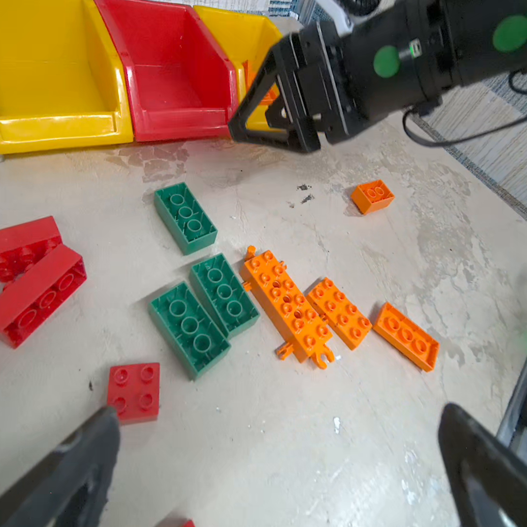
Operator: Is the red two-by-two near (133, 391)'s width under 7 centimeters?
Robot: Yes.
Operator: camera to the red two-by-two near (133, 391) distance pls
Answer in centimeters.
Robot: 22 centimeters.
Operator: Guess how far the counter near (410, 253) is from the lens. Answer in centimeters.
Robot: 41 centimeters.
